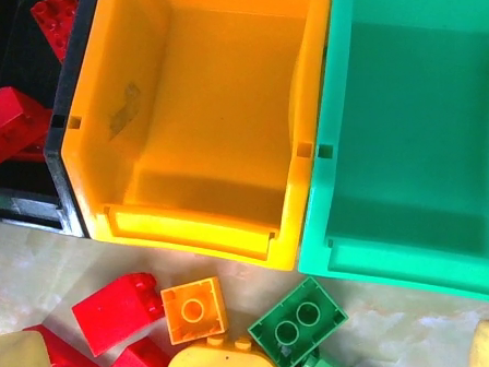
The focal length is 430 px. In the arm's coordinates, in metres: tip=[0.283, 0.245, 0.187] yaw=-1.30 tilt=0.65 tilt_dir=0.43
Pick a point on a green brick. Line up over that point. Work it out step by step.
Green brick: pixel (308, 316)
Going straight down, the gripper lands at: (291, 300)
Offset right in the picture ≈ 0.009 m
Offset up in the picture ≈ -0.010 m
Picture right, in the arm's axes = (cos(yaw), sin(yaw)) = (cos(-1.30), sin(-1.30)) = (0.267, -0.964)
Picture up, in the arm's axes = (-sin(yaw), cos(yaw)) = (0.964, 0.267)
Move = offset right × picture right + offset up × picture up = 0.009 × (0.267, -0.964) + (-0.010) × (0.964, 0.267) = (-0.007, -0.011) m
Target = tip + move = (0.283, 0.245) + (-0.007, -0.011) = (0.276, 0.234) m
Length of the move = √((-0.007)² + (-0.011)²) = 0.013 m
Already lined up (within 0.02 m)? 0.013 < 0.02, so yes
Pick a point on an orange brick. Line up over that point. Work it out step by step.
Orange brick: pixel (194, 306)
Going straight down, the gripper lands at: (291, 300)
Offset right in the picture ≈ -0.057 m
Offset up in the picture ≈ -0.003 m
Picture right, in the arm's axes = (cos(yaw), sin(yaw)) = (cos(-1.30), sin(-1.30)) = (0.267, -0.964)
Picture up, in the arm's axes = (-sin(yaw), cos(yaw)) = (0.964, 0.267)
Move = offset right × picture right + offset up × picture up = -0.057 × (0.267, -0.964) + (-0.003) × (0.964, 0.267) = (-0.018, 0.054) m
Target = tip + move = (0.283, 0.245) + (-0.018, 0.054) = (0.265, 0.299) m
Length of the move = √((-0.018)² + 0.054²) = 0.057 m
Already lined up (within 0.02 m)? 0.057 ≥ 0.02, so no
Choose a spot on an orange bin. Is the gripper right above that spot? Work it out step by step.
Orange bin: pixel (189, 142)
Going straight down, the gripper lands at: (291, 300)
Offset right in the picture ≈ -0.063 m
Offset up in the picture ≈ 0.101 m
Picture right, in the arm's axes = (cos(yaw), sin(yaw)) = (cos(-1.30), sin(-1.30)) = (0.267, -0.964)
Picture up, in the arm's axes = (-sin(yaw), cos(yaw)) = (0.964, 0.267)
Move = offset right × picture right + offset up × picture up = -0.063 × (0.267, -0.964) + 0.101 × (0.964, 0.267) = (0.081, 0.088) m
Target = tip + move = (0.283, 0.245) + (0.081, 0.088) = (0.364, 0.333) m
Length of the move = √(0.081² + 0.088²) = 0.120 m
Lined up (within 0.02 m)? 0.120 ≥ 0.02, so no
